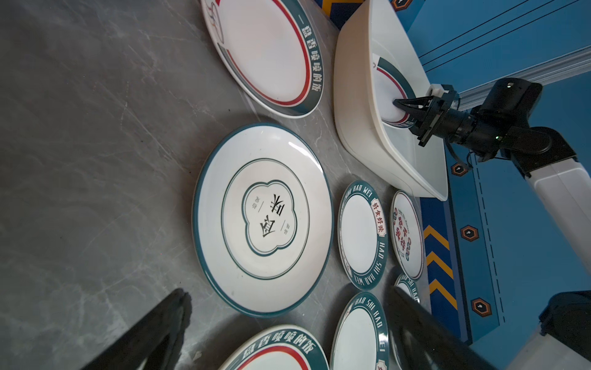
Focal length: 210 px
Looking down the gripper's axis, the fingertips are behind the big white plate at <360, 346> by 130 millimeters.
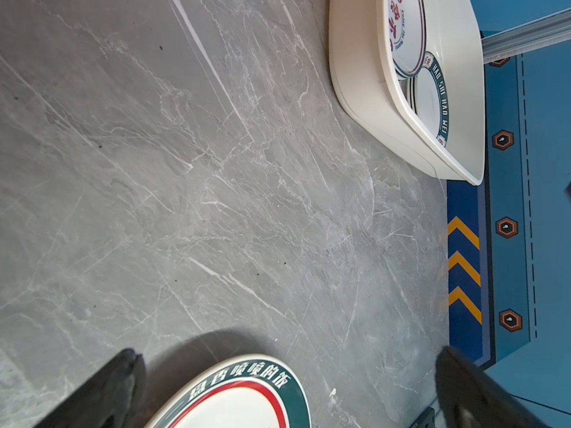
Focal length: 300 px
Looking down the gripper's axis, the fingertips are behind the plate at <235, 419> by 84 millimeters.
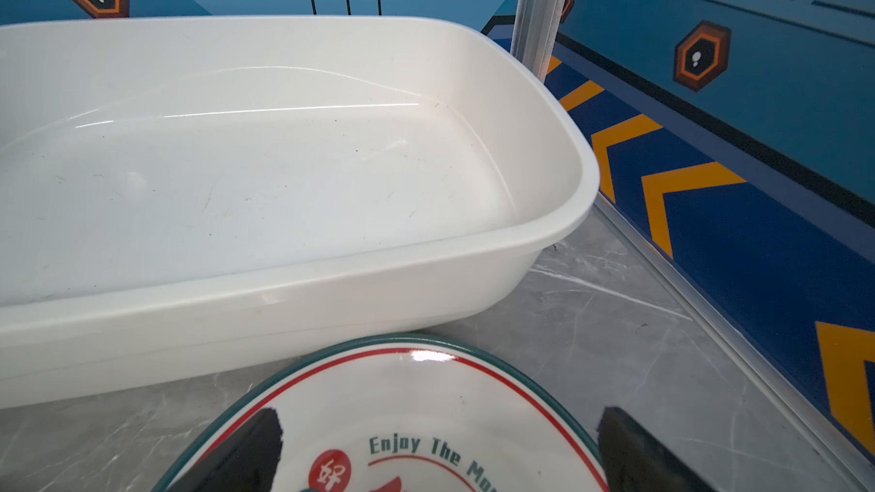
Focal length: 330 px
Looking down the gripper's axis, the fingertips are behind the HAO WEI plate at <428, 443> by 39 millimeters.
